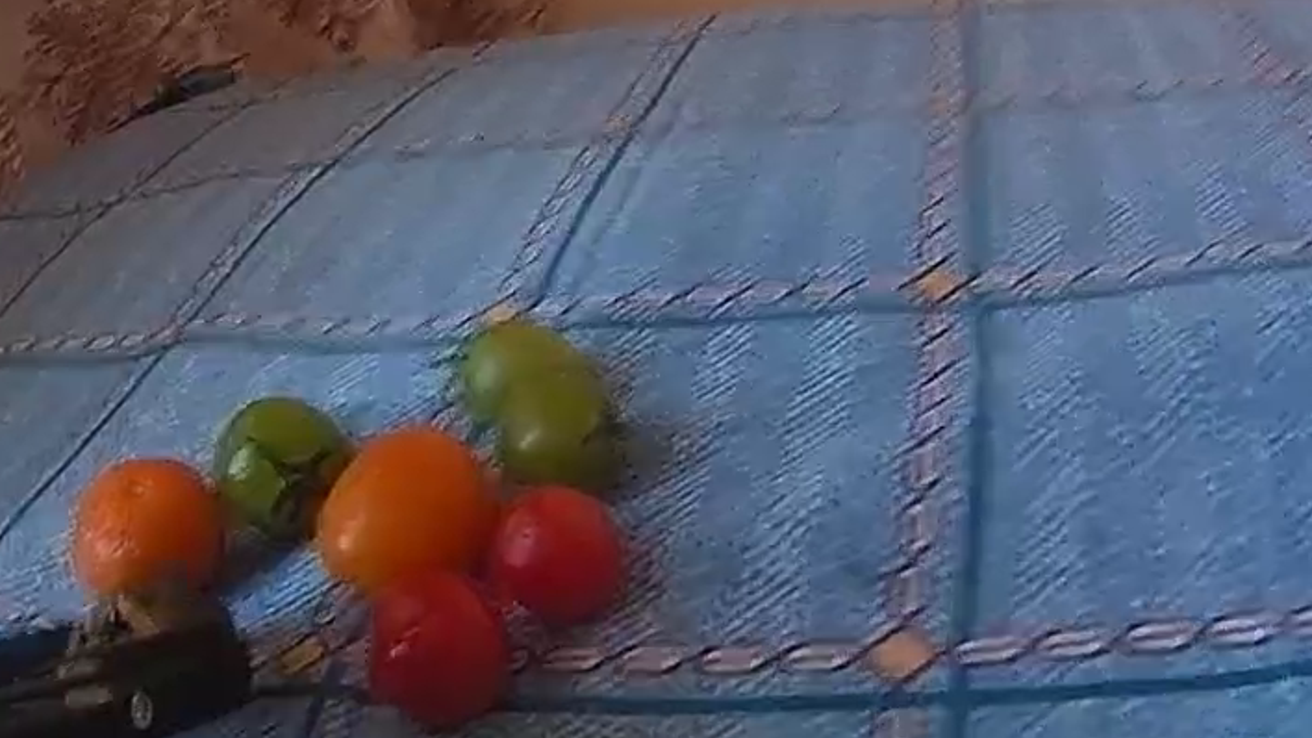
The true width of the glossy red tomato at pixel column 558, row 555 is 1.0 in.
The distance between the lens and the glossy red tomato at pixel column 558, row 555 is 8.7 in.
